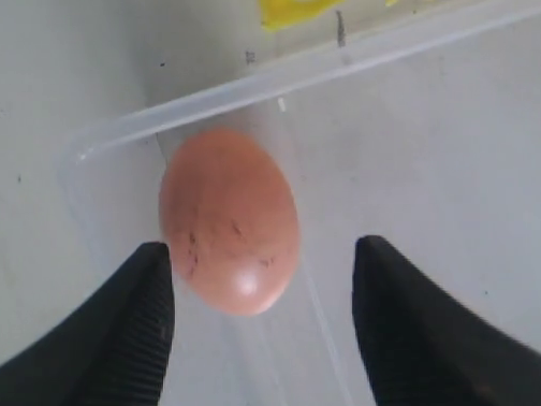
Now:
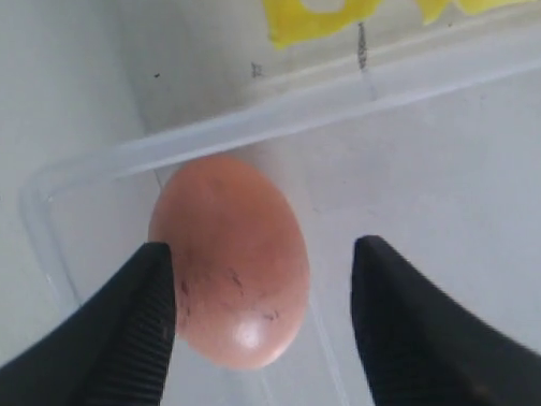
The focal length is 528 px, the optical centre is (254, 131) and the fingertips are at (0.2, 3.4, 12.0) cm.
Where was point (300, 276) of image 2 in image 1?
[290, 227]
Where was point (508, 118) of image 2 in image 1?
[462, 87]
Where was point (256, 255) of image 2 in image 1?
[253, 206]
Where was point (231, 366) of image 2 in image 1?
[232, 312]
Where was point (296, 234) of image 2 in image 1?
[286, 191]
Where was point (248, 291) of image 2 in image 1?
[247, 238]
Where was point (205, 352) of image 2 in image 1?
[210, 300]
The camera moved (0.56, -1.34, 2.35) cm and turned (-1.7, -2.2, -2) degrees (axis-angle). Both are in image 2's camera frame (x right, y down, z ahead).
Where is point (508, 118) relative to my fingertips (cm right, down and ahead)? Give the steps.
Same point in image 1: (462, 87)
Lens distortion: small
Without the rotation = (462, 87) rotated by (1.7, 2.2, 2) degrees = (488, 78)
Parallax in y = 78 - 118 = -40 px
Pixels from centre = 78 - 131 = -53 px
Depth = (focal length · move down - pixels from centre · move ahead) / parallax = (528 · (-1.34) - (-53) · 2.35) / (-40) = (-707.52 - (-124.55)) / (-40) = -582.97 / (-40) = 14.6 cm
Right of the camera = (x - centre x) · depth / focal length = (508 - 254) · 14.6 / 528 = 7.0 cm
Down from the camera = (y - centre y) · depth / focal length = (118 - 131) · 14.6 / 528 = -0.4 cm
From the fingertips = (right, down, depth) - fingertips = (7.0, -0.4, 14.6) - (0.2, 3.4, 12.0) = (6.8, -3.8, 2.6) cm
Between the fingers? no
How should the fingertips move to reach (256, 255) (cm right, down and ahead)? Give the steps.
Same point in image 1: (253, 206)
Lens distortion: small
Without the rotation = (253, 206) rotated by (1.7, 2.2, 2) degrees = (271, 190)
Parallax in y = 190 - 255 = -65 px
Pixels from centre = 190 - 131 = 59 px
Depth = (focal length · move down - pixels from centre · move ahead) / parallax = (528 · (-1.34) - 59 · 2.35) / (-65) = (-707.52 - 138.65) / (-65) = -846.17 / (-65) = 13.0 cm
Right of the camera = (x - centre x) · depth / focal length = (256 - 254) · 13.0 / 528 = 0.0 cm
Down from the camera = (y - centre y) · depth / focal length = (255 - 131) · 13.0 / 528 = 3.1 cm
From the fingertips = (right, down, depth) - fingertips = (0.0, 3.1, 13.0) - (0.2, 3.4, 12.0) = (-0.2, -0.3, 1.0) cm
Between the fingers? maybe
